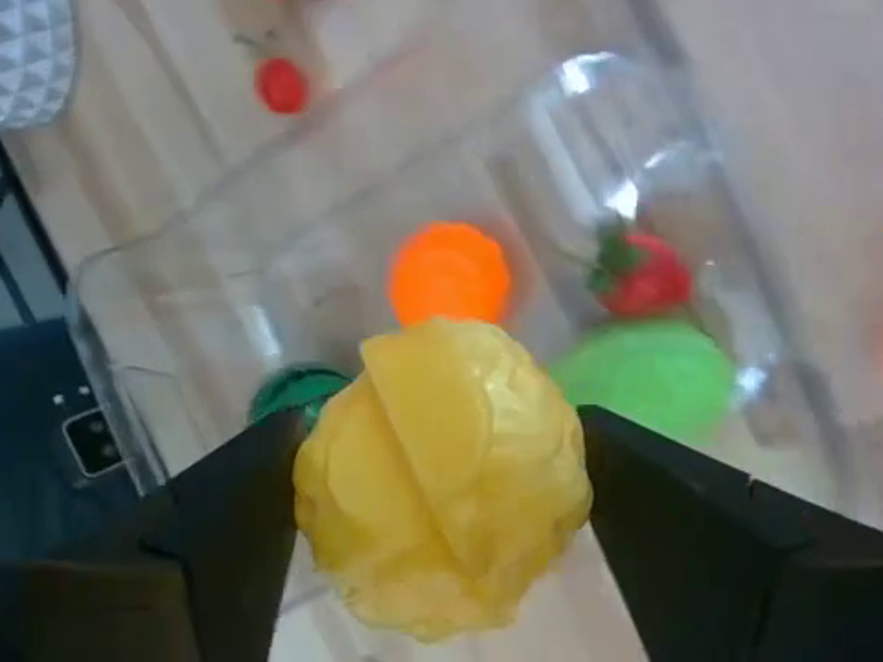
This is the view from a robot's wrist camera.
> Which is closer to where the photo was taken from, the lumpy yellow fruit or the red tomato at x=284, y=92?
Between the lumpy yellow fruit and the red tomato at x=284, y=92, the one that comes first in depth is the lumpy yellow fruit.
> i wonder if the red tomato at x=284, y=92 is wider than 0.5 inches
yes
